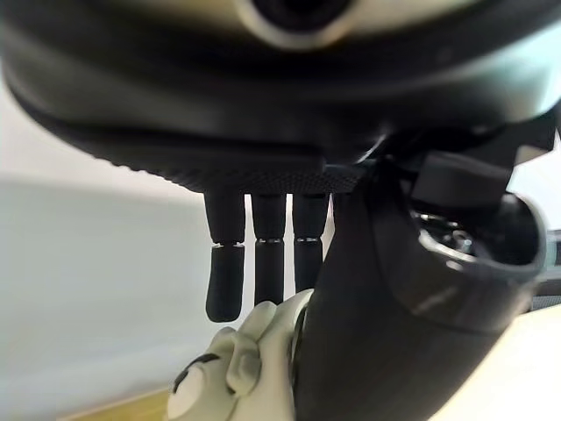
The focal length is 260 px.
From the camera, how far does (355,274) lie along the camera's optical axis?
6.3 cm

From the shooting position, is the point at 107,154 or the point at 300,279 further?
the point at 300,279

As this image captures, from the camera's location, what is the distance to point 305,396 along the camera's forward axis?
0.271 feet

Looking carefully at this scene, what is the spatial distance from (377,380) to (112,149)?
8.4 cm

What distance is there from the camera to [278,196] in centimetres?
13.3

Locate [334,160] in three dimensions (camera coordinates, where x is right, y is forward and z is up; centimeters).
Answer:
(1.0, 6.4, 1.5)

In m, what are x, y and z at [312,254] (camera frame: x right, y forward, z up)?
(0.011, 0.152, -0.019)

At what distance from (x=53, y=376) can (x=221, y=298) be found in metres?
0.14

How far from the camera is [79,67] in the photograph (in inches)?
1.82

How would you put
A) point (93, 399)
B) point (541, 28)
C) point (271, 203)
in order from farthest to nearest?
point (93, 399)
point (271, 203)
point (541, 28)

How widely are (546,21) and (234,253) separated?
13.6cm

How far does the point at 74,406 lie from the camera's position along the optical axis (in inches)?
7.31

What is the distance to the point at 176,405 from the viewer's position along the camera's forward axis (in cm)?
8.3

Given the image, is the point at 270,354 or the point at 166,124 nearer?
the point at 166,124

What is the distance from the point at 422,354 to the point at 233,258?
0.344ft

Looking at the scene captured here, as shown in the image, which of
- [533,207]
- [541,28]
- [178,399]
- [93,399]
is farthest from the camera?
[93,399]

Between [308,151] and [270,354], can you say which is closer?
[308,151]

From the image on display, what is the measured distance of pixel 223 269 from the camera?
0.470ft

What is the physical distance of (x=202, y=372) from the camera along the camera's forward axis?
8.6 cm

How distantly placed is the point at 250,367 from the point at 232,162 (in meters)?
0.07

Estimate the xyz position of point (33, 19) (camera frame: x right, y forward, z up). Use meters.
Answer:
(-0.040, 0.039, 0.031)

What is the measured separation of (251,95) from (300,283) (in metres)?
0.12

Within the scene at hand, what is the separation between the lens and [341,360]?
0.231 feet
